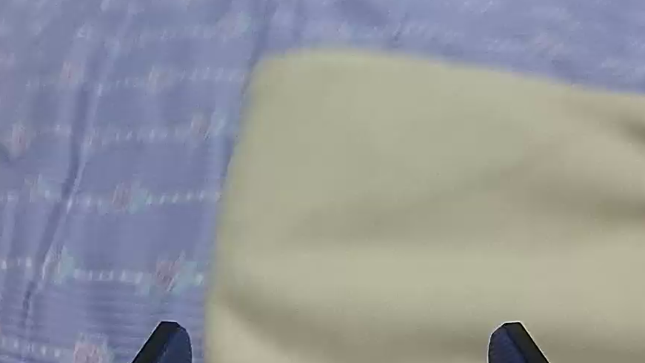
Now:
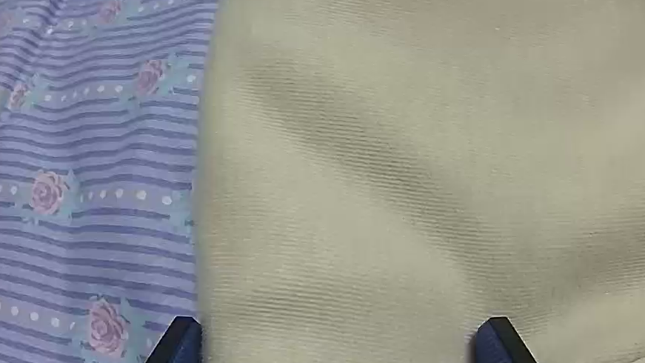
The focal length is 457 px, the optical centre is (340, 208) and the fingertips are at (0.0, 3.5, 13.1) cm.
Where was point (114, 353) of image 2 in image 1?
out of view
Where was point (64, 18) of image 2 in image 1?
[81, 193]
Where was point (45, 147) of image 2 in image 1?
[80, 318]
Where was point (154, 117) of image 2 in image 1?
[172, 312]
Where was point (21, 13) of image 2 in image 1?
[43, 183]
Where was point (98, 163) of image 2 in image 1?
[128, 341]
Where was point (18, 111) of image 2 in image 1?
[52, 282]
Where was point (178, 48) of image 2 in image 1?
[186, 248]
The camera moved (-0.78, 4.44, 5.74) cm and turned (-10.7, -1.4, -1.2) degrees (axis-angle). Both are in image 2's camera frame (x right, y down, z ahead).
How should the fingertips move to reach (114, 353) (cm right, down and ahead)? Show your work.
In image 1: out of view, so can't triangulate
Depth by eye ≈ 13.8 cm
Right of the camera ≈ -7.8 cm
Down from the camera ≈ 5.0 cm
Offset = (right, down, depth) − fingertips = (-7.8, 5.0, 13.8) − (0.0, 3.5, 13.1) = (-7.8, 1.5, 0.7) cm
Is that point where the fingertips would close? no
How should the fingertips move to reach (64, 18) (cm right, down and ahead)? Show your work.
In image 1: (81, 193)
Lens distortion: too large to triangulate
Depth by eye ≈ 20.0 cm
Right of the camera ≈ -15.0 cm
Down from the camera ≈ -10.3 cm
Offset = (right, down, depth) − fingertips = (-15.0, -10.3, 20.0) − (0.0, 3.5, 13.1) = (-15.0, -13.8, 6.9) cm
Is that point where the fingertips would close? no
